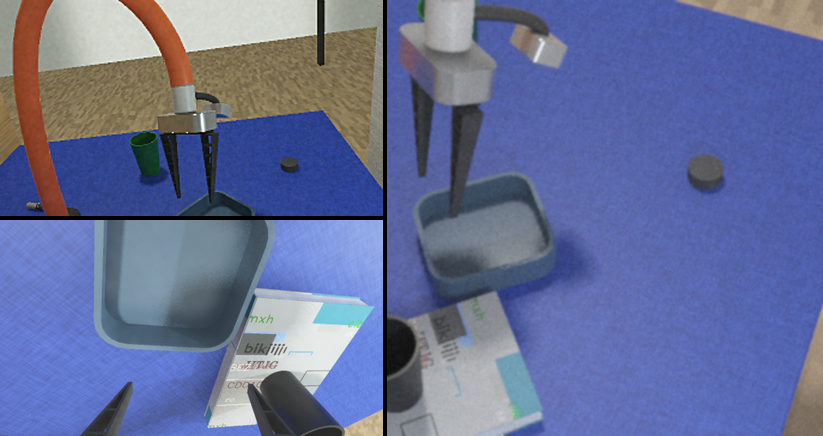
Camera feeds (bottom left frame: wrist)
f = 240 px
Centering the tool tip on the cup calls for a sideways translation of 11.1 cm to the right.
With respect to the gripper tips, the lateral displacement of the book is 10.1 cm to the right.
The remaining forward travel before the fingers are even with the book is 11.2 cm.
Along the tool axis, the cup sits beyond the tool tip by 7.3 cm.
